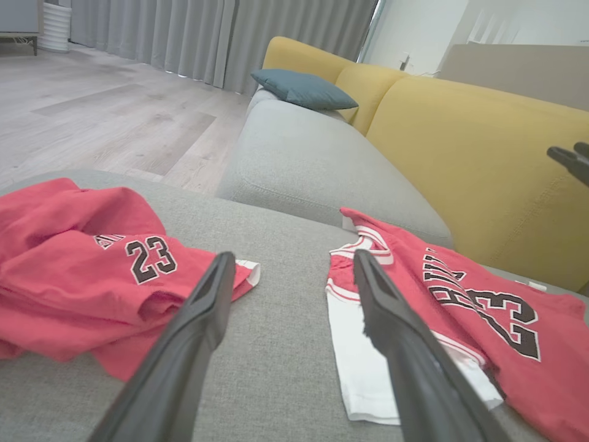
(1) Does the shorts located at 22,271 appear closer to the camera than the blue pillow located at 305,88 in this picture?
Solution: Yep.
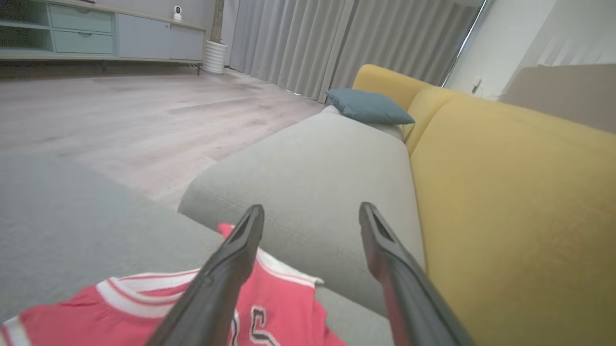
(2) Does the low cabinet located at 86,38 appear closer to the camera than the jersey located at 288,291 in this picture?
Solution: Nope.
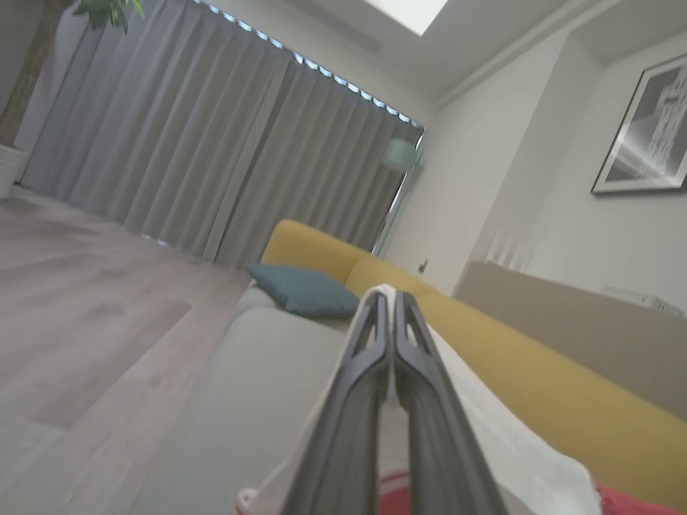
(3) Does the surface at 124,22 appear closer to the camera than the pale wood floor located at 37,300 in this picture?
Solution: Nope.
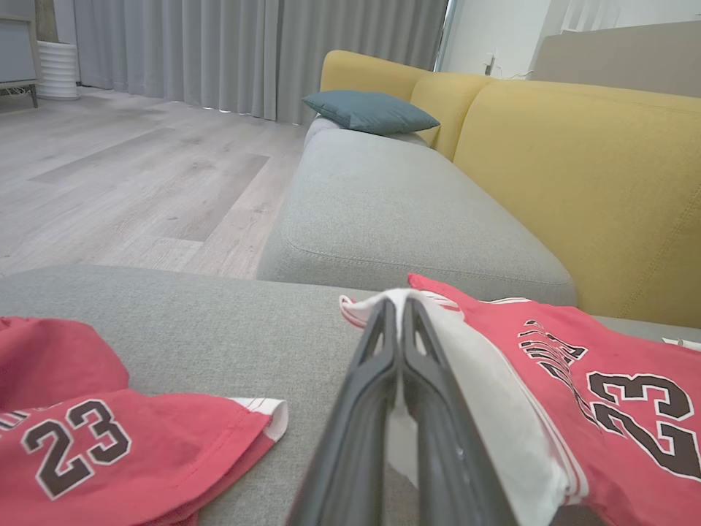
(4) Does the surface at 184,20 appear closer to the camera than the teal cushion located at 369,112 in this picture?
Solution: Nope.
